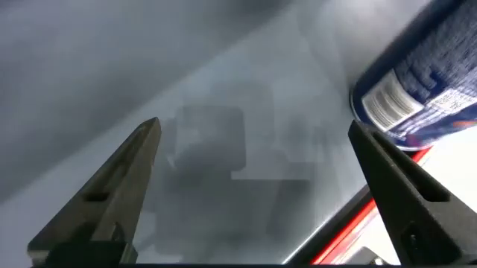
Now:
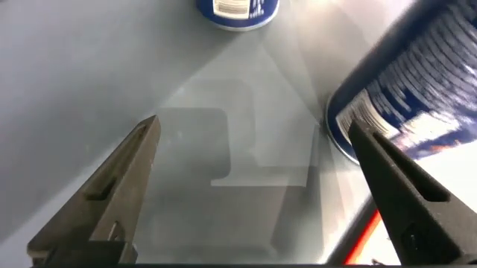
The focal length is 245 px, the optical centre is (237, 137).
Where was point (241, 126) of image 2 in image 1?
[275, 90]
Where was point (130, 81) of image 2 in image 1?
[185, 43]
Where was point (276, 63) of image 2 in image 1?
[311, 42]
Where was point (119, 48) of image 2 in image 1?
[178, 16]
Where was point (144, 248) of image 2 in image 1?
[185, 174]
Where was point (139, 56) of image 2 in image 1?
[193, 23]
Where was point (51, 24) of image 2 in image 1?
out of view
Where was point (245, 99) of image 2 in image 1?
[281, 68]
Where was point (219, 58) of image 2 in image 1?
[262, 32]
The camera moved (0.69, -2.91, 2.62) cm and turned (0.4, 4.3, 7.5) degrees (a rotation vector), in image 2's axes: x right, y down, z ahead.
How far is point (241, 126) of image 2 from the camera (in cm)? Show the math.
Same point in image 1: (275, 90)
Lens distortion: small
Without the rotation = (275, 90) rotated by (-0.4, -4.3, -7.5) degrees = (250, 89)
Parallax in y = 89 - 126 = -37 px
Pixels from centre = 89 - 137 = -48 px
Depth = (focal length * move down - pixels from centre * move ahead) / parallax = (245 * (-2.91) - (-48) * 2.62) / (-37) = (-712.95 - (-125.76)) / (-37) = -587.19 / (-37) = 15.9 cm
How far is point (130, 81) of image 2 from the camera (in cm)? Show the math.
Same point in image 1: (185, 43)
Lens distortion: small
Without the rotation = (185, 43) rotated by (-0.4, -4.3, -7.5) degrees = (154, 52)
Parallax in y = 52 - 81 = -29 px
Pixels from centre = 52 - 137 = -85 px
Depth = (focal length * move down - pixels from centre * move ahead) / parallax = (245 * (-2.91) - (-85) * 2.62) / (-29) = (-712.95 - (-222.7)) / (-29) = -490.25 / (-29) = 16.9 cm
